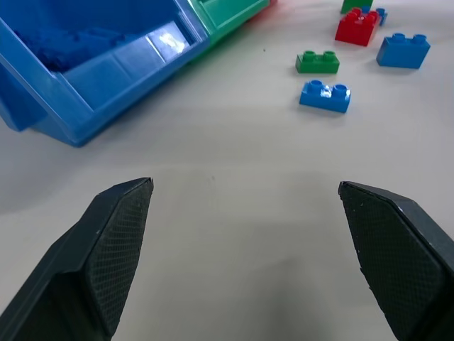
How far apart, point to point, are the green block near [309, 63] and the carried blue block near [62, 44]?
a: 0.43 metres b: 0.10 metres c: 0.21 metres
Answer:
c
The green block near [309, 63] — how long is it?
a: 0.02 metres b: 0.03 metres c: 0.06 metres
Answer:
b
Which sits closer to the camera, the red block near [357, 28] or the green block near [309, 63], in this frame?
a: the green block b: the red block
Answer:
a
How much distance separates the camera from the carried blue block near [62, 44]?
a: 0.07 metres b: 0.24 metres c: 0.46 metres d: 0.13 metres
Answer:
b
